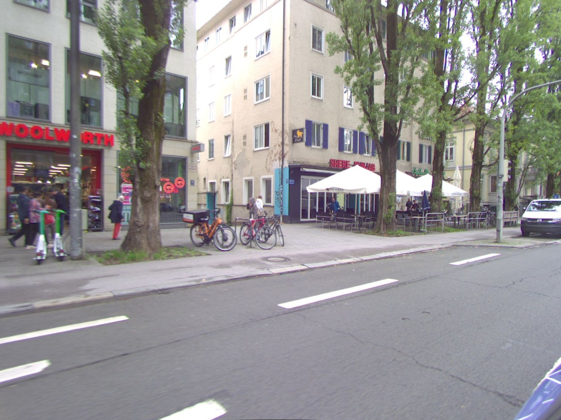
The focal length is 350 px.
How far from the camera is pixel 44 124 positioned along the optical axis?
44.4 ft

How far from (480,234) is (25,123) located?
2027 centimetres

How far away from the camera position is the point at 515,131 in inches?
1056

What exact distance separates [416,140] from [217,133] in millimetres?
17054

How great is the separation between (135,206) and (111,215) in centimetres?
369

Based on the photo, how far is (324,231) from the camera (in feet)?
55.3

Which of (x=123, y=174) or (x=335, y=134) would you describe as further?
(x=335, y=134)

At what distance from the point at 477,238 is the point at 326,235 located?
662 cm

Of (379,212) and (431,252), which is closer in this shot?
(431,252)

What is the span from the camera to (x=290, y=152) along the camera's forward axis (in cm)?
2140

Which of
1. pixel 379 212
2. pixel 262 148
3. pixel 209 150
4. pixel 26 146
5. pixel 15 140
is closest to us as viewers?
pixel 15 140

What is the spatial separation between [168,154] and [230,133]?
10.9m

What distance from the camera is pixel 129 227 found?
31.0 feet

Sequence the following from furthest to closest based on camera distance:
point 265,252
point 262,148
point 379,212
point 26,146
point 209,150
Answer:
point 209,150
point 262,148
point 379,212
point 26,146
point 265,252

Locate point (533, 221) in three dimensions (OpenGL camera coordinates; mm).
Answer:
(12685, -530, -17527)

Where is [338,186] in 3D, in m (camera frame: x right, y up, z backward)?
(2.97, 1.19, -17.78)

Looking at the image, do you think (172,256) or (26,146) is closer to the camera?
(172,256)

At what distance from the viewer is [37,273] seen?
7.00m

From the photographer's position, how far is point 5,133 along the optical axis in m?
12.7

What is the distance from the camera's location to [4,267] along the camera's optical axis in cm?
744

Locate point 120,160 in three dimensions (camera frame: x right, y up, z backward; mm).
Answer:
(-4269, 1273, -9245)

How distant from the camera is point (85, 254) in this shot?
8778 millimetres

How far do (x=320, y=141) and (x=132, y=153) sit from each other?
15861mm
